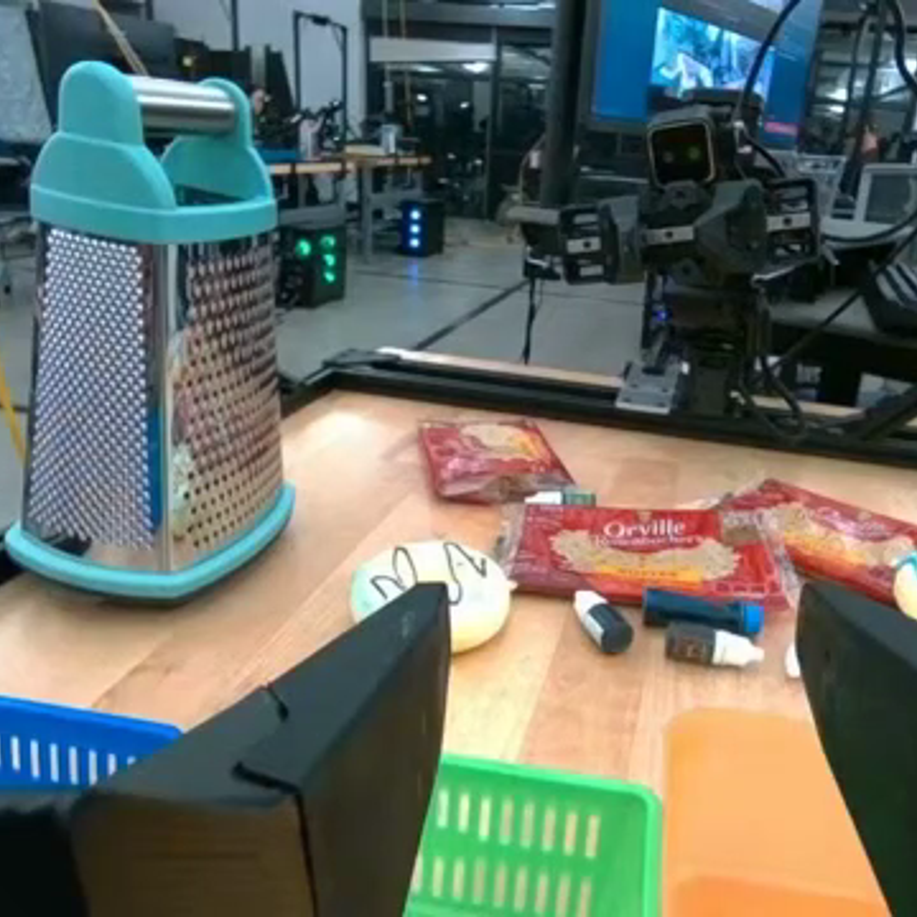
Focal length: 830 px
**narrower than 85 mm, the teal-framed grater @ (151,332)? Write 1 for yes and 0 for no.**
0

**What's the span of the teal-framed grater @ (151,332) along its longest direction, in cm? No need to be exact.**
25 cm.

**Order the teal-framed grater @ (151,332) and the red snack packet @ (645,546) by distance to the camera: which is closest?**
The teal-framed grater.

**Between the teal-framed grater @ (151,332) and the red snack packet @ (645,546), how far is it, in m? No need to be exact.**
0.30 m.

